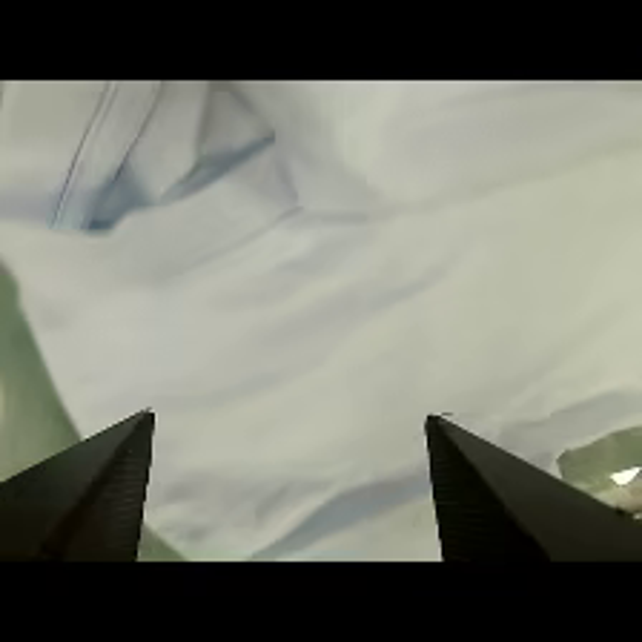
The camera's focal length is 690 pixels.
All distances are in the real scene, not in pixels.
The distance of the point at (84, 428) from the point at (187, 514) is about 3 inches.
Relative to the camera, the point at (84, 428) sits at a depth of 9 inches.
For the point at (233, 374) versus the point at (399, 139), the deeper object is the point at (233, 374).
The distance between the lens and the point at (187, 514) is 12 inches.
